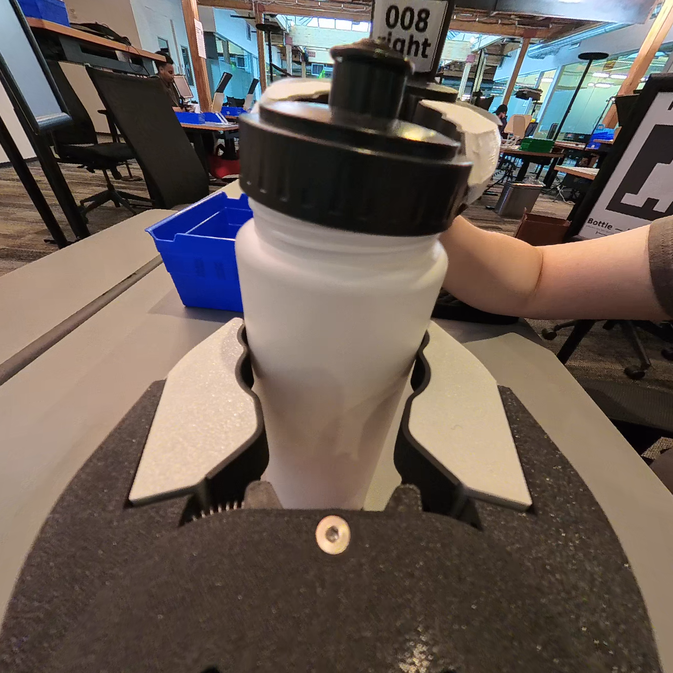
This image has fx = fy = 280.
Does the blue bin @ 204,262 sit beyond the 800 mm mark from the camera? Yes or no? No
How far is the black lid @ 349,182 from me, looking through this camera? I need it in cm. 6.0 cm
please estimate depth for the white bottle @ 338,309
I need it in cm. 7.7 cm
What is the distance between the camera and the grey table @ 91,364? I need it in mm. 283 mm
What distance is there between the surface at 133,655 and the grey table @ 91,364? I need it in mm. 330 mm
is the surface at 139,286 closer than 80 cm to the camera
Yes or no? Yes
